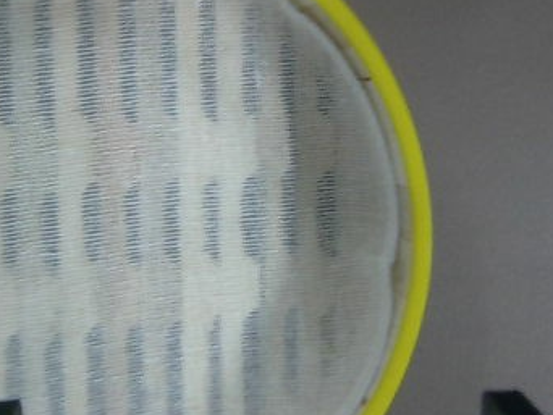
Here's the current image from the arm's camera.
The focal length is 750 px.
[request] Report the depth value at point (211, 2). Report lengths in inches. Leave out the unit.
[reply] 9.7
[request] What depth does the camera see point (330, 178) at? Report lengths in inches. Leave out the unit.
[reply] 10.5
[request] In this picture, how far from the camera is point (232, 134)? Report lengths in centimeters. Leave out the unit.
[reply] 25.9
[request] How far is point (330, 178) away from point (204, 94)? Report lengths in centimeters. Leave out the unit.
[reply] 5.3
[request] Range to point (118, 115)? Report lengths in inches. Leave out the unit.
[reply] 9.9
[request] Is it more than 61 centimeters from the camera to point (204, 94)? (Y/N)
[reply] N
